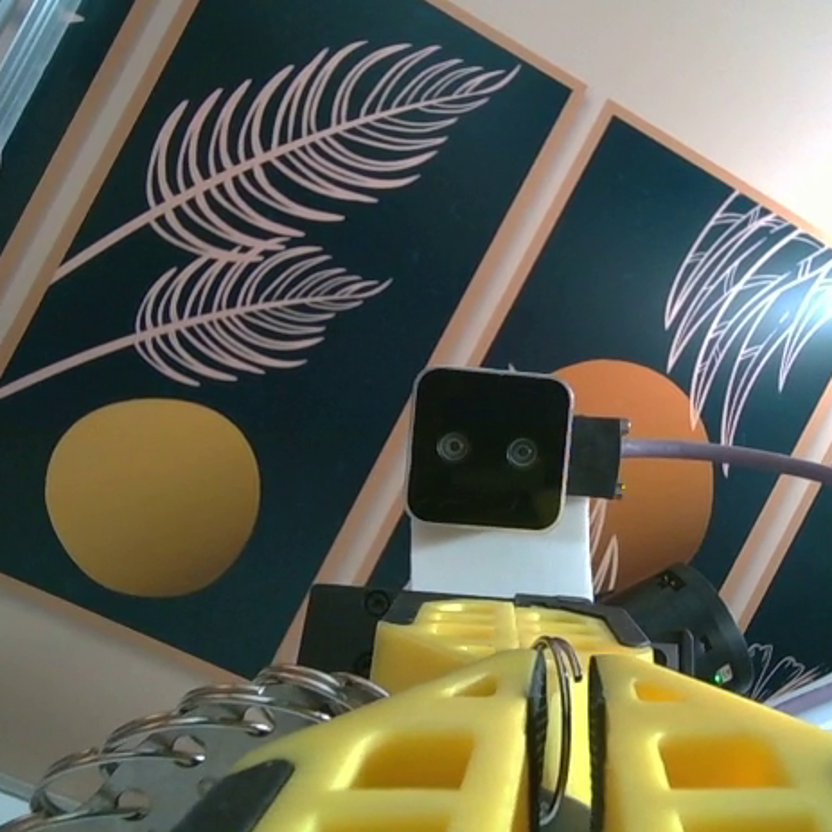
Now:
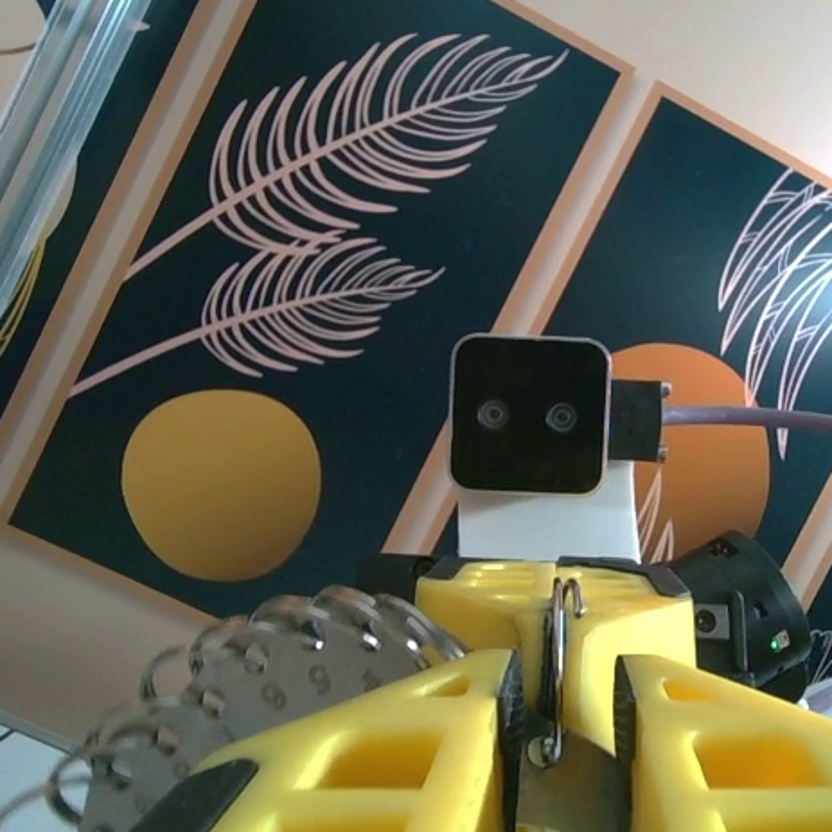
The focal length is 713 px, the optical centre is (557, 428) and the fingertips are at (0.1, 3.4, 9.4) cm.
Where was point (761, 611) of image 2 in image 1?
[706, 645]
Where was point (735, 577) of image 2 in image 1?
[682, 611]
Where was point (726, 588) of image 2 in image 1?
[677, 626]
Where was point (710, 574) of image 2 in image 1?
[659, 608]
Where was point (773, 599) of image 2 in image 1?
[717, 631]
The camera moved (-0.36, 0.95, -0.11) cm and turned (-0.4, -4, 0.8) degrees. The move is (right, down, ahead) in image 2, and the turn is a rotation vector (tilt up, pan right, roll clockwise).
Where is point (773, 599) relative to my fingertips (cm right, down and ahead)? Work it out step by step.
In image 1: (717, 631)
Lens distortion: small
Corrected for the turn = (717, 631) rotated by (0.4, 4, -0.8) degrees = (773, 627)
Parallax in y = 627 - 599 = 28 px
Pixels from centre = 627 - 428 = 199 px
Depth = (focal length · move down - pixels from centre · move ahead) / parallax = (713 · 0.95 - 199 · (-0.11)) / 28 = (677.35 - (-21.89)) / 28 = 699.24 / 28 = 25.0 cm
Right of the camera = (x - centre x) · depth / focal length = (773 - 557) · 25.0 / 713 = 7.6 cm
Down from the camera = (y - centre y) · depth / focal length = (599 - 428) · 25.0 / 713 = 6.0 cm
From the fingertips = (right, down, depth) - fingertips = (7.6, 6.0, 25.0) - (0.1, 3.4, 9.4) = (7.5, 2.6, 15.6) cm
Is that point where the fingertips would close? no
